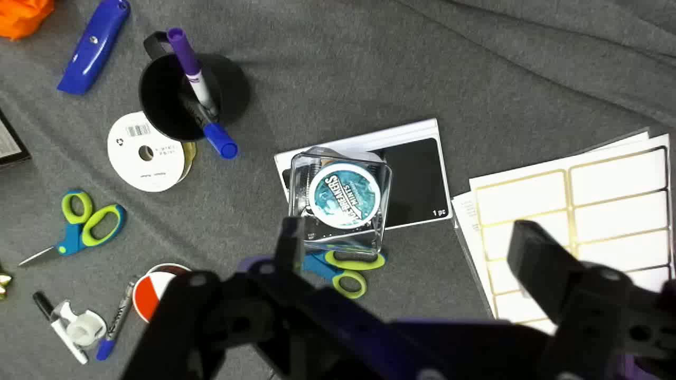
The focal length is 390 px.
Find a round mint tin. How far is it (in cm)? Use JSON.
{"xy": [344, 185], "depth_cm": 40.5}
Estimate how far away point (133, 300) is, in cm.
55.4
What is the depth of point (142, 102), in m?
0.386
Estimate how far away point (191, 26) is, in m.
0.447
